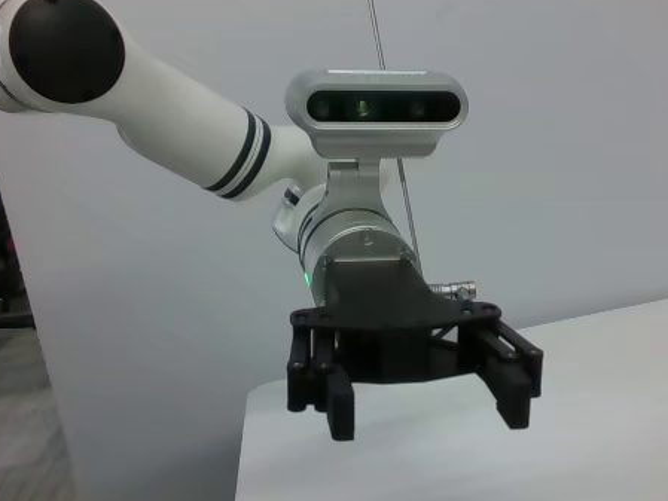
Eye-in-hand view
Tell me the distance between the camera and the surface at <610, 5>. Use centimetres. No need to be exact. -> About 86 centimeters.
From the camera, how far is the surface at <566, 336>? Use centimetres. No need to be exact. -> Close to 84 centimeters.
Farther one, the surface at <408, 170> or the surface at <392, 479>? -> Farther: the surface at <408, 170>
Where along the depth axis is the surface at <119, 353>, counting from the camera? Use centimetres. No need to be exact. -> 91 centimeters, roughly.
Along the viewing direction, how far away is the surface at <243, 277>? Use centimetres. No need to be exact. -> I'd say 90 centimeters.
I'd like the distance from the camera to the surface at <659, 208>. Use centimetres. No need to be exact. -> Estimated at 90 centimeters.
